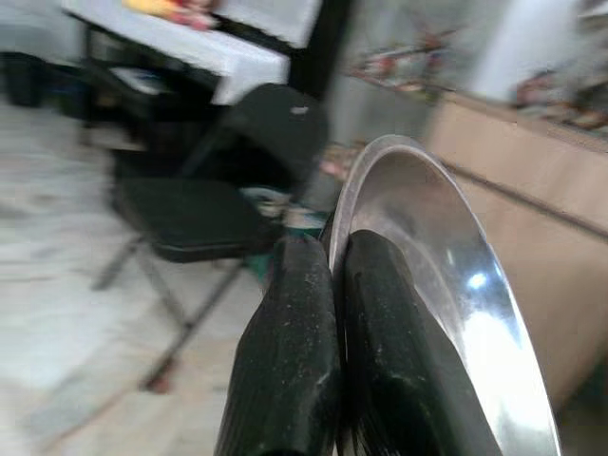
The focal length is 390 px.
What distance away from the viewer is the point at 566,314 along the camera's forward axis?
0.889 metres

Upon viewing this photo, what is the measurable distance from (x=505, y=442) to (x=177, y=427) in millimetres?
898

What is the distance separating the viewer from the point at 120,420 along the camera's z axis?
88.2cm

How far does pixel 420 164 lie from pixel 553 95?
1.036 meters

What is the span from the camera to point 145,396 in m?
0.948

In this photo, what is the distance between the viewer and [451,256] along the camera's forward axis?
214 millimetres

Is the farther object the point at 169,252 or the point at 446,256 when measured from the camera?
the point at 169,252

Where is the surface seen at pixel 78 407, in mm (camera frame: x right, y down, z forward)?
(-526, 417, 883)

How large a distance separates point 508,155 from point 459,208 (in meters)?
0.827

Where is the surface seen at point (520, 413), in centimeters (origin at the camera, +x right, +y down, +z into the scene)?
(11.3, 9.8, 20.0)

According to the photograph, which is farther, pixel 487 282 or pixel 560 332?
pixel 560 332

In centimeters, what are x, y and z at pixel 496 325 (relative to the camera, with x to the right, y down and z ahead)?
(11.0, 5.6, 21.9)

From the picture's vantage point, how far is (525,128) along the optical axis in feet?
2.885

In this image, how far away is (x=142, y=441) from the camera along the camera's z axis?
858mm

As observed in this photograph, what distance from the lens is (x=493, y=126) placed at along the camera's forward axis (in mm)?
913

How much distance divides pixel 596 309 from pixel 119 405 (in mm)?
1128

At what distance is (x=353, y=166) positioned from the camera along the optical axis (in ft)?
0.379

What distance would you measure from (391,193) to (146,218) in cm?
83.9

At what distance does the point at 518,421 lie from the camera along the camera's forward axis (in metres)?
0.198

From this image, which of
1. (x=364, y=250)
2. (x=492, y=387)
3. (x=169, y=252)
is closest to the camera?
(x=364, y=250)

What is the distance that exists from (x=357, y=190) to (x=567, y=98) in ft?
3.449

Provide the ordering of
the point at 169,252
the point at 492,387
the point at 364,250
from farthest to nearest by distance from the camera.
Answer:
the point at 169,252 > the point at 492,387 > the point at 364,250

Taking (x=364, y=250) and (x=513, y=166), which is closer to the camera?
(x=364, y=250)
